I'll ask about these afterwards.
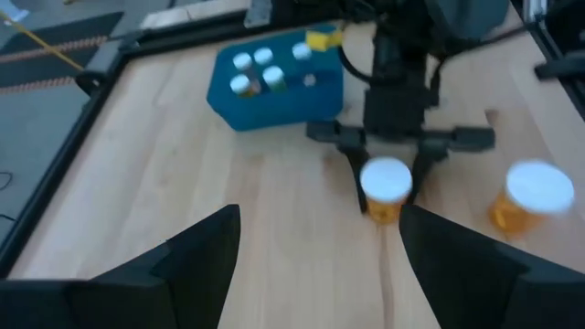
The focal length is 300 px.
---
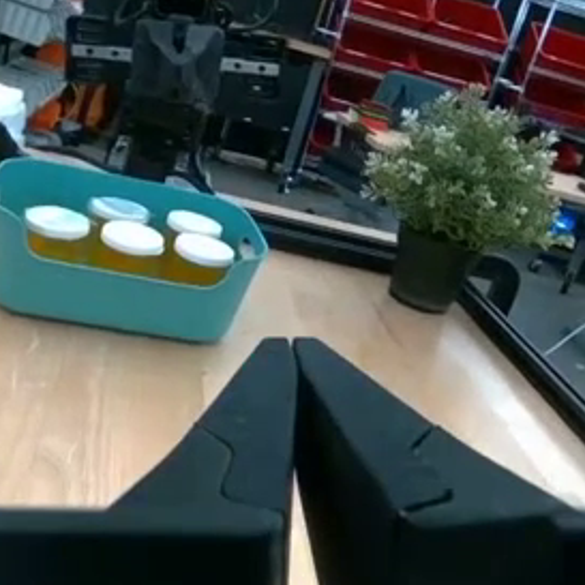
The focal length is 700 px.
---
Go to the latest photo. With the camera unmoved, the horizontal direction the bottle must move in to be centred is right.
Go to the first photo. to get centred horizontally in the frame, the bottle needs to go left.
